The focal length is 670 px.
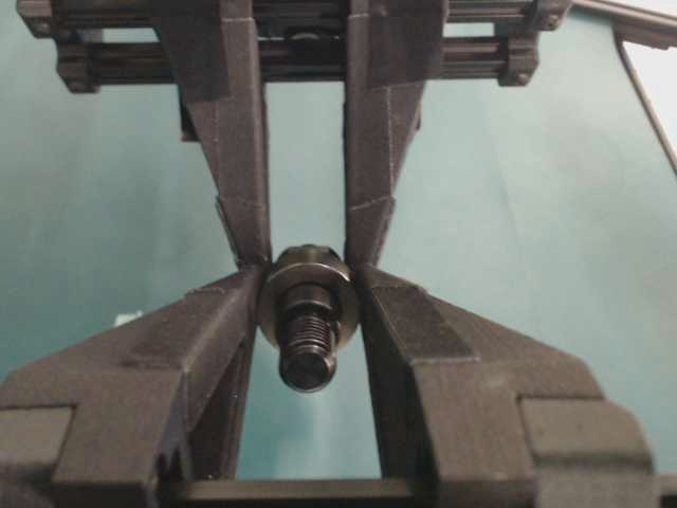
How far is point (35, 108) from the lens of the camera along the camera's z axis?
32.9 centimetres

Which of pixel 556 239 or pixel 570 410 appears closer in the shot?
pixel 570 410

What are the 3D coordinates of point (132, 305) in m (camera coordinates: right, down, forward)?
(-0.079, 0.023, 0.275)

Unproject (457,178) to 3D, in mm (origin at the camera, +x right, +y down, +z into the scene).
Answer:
(73, -40, 373)

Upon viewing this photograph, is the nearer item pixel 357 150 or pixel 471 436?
pixel 471 436

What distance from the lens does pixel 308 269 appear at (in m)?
0.159

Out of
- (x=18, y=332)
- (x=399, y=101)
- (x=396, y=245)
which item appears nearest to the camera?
(x=399, y=101)

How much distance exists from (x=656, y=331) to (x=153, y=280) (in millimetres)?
246

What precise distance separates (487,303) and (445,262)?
0.028 m

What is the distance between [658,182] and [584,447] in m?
0.396

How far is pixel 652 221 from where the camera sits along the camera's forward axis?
1.284ft

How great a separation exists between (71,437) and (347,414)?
20.6 cm

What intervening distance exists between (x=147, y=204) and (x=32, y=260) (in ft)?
0.186

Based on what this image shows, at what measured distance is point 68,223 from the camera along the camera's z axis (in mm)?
292

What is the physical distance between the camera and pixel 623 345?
1.069ft

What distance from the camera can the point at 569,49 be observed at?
1.623ft

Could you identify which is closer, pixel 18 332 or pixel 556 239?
pixel 18 332

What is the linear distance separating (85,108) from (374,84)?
0.238 meters

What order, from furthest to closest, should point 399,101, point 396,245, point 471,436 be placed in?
point 396,245 → point 399,101 → point 471,436

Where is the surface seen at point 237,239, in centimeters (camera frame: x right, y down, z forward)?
(-2.0, -0.2, 15.1)

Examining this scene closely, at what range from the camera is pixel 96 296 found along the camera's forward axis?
0.898 feet

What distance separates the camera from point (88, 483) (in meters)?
0.066

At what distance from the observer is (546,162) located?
402mm
